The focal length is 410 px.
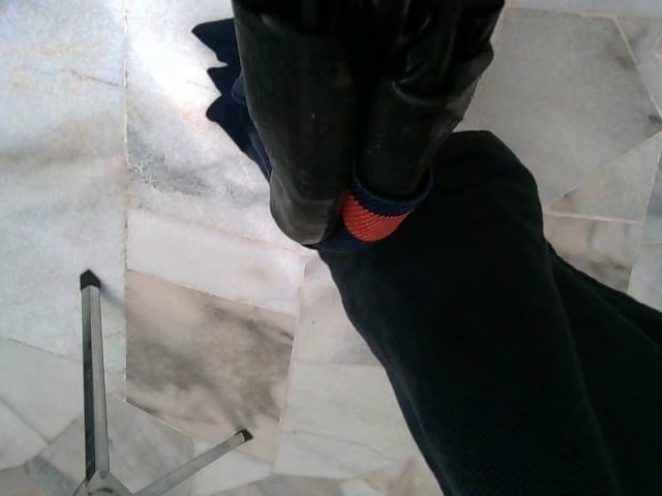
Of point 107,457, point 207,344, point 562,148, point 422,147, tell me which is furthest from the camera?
point 207,344

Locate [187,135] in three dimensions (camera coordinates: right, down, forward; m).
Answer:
(-0.209, -0.179, 0.610)

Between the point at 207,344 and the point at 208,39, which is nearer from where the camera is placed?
the point at 208,39

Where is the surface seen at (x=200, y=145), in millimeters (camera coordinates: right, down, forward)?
(-192, -167, 615)

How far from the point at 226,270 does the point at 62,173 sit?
285 millimetres

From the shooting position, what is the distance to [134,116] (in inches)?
23.55

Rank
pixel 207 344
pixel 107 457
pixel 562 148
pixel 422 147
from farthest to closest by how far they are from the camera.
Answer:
pixel 207 344 → pixel 562 148 → pixel 107 457 → pixel 422 147

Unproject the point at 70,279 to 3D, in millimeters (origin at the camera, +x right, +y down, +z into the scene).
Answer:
(-432, 38, 689)

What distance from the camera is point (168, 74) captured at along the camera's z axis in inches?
22.79

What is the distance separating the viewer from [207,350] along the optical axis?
75.1 centimetres

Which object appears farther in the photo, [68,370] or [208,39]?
[68,370]

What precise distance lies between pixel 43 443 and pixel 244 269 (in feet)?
1.88

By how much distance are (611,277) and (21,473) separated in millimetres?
1214

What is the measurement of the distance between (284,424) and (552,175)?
26.15 inches

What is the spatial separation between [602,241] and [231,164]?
2.062 ft

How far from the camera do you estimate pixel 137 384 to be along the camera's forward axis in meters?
0.78

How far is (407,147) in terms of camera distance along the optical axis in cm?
6.1

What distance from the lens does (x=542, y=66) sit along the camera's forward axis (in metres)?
0.59

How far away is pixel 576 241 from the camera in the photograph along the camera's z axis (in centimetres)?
69.5

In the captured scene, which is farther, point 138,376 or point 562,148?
point 138,376

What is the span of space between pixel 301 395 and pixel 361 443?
0.588 feet

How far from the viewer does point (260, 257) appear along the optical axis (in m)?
0.68

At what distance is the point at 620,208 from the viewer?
0.68 meters
